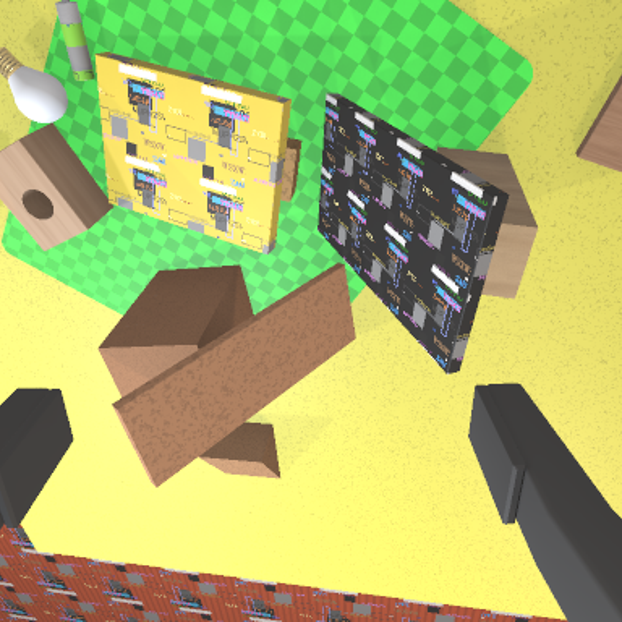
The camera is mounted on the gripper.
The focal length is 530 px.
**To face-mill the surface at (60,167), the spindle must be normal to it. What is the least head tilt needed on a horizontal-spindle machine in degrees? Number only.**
0

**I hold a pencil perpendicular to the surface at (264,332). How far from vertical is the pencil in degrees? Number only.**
53

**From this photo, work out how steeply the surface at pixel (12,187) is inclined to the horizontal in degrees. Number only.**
0

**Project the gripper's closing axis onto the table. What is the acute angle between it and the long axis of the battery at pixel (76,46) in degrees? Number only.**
90

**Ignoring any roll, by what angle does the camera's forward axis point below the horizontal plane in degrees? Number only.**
54

